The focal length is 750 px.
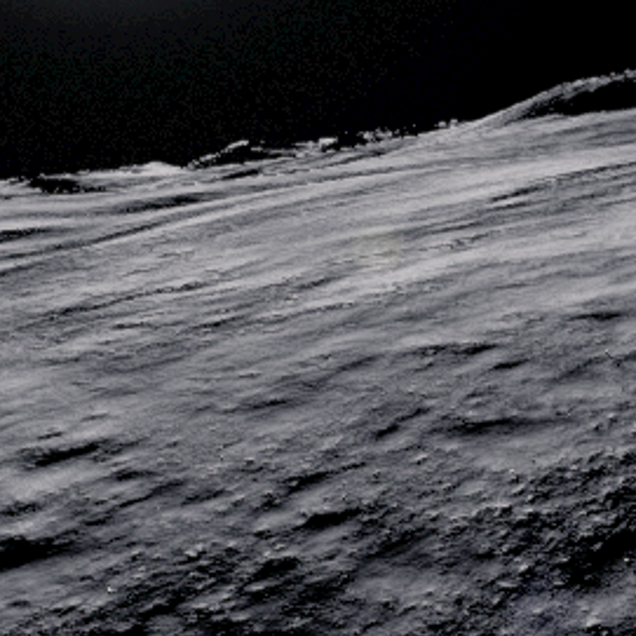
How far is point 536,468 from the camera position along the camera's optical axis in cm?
803

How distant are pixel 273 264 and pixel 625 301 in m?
16.2

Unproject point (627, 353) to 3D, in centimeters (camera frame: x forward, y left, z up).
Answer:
(1017, -443, -50)

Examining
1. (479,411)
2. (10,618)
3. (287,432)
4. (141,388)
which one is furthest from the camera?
(141,388)

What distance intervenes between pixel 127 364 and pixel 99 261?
2363 cm

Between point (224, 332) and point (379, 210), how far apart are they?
19.6 meters

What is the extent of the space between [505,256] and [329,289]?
15.1 feet

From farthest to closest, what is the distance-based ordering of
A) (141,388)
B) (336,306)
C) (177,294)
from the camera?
1. (177,294)
2. (336,306)
3. (141,388)

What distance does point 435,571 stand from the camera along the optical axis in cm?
688

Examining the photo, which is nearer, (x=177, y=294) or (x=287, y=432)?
(x=287, y=432)

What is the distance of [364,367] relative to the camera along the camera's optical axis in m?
12.8

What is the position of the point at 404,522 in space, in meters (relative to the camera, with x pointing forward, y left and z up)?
(7.83, -0.94, -2.20)

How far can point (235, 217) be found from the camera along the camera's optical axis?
156 ft

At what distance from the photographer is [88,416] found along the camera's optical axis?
47.4 ft

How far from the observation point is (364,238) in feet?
92.2

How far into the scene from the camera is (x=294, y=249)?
29267 mm

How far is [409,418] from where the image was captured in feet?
33.6

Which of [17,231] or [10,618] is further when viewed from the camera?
[17,231]

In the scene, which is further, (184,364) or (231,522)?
(184,364)

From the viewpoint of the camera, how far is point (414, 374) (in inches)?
464

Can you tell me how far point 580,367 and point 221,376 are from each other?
7.01m

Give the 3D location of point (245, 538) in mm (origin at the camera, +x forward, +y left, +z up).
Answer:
(8526, 791, -2515)

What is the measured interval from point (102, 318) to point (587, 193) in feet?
56.5
